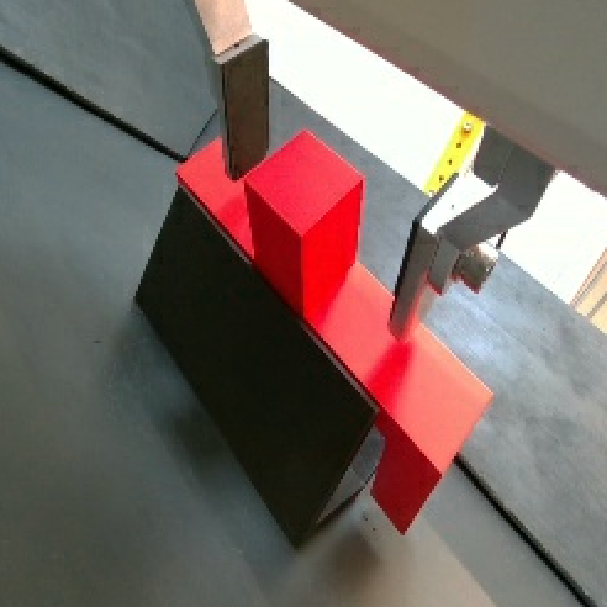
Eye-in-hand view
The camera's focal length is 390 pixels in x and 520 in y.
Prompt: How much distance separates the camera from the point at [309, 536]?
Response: Approx. 147 millimetres

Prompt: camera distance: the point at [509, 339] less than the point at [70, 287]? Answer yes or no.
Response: No

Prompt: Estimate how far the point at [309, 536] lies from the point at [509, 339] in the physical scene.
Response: Approx. 313 millimetres

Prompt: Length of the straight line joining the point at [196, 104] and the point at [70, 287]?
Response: Approx. 418 millimetres

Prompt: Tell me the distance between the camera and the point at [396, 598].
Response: Approx. 153 millimetres

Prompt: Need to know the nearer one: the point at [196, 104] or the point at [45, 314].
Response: The point at [45, 314]

